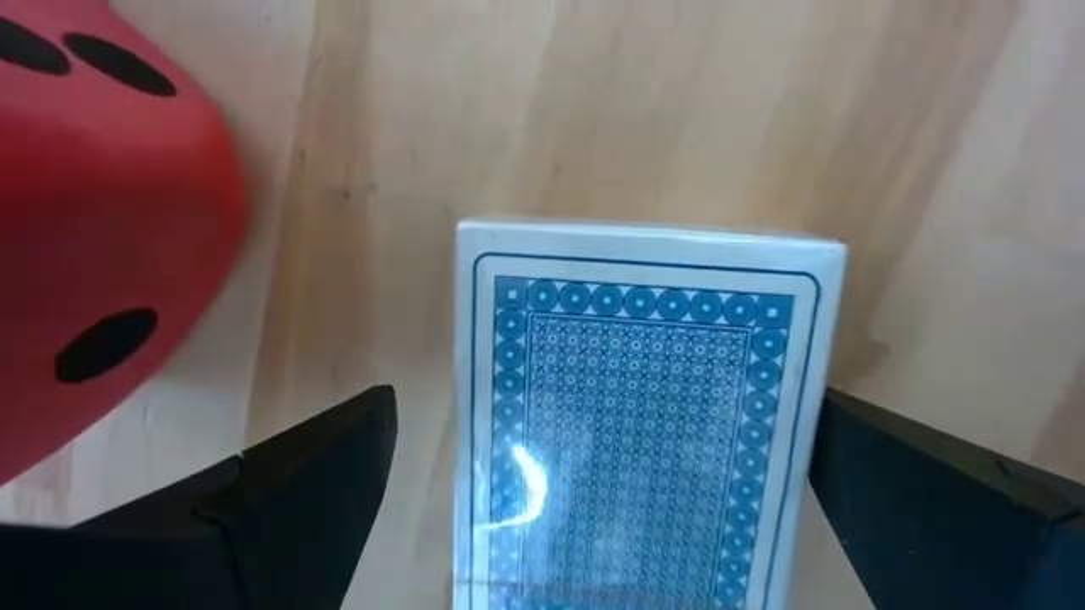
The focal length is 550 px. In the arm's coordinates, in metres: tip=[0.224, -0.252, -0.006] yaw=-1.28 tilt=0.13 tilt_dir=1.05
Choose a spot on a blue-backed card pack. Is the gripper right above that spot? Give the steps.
Blue-backed card pack: at (638, 422)
Going straight down, the gripper lands at: (597, 406)
Error right in the picture ~ 0.007 m
Error up in the picture ~ 0.002 m
Picture right, in the arm's axes = (cos(yaw), sin(yaw)) = (cos(-1.28), sin(-1.28)) = (0.287, -0.958)
Picture up, in the arm's axes = (-sin(yaw), cos(yaw)) = (0.958, 0.287)
Move = error right * picture right + error up * picture up = 0.007 * (0.287, -0.958) + 0.002 * (0.958, 0.287) = (0.004, -0.006) m
New position = tip + move = (0.224, -0.252) + (0.004, -0.006) = (0.228, -0.258) m
Length of the move = sqrt(0.004**2 + (-0.006)**2) = 0.007 m
Lined up (within 0.02 m)? 0.007 < 0.02, so yes
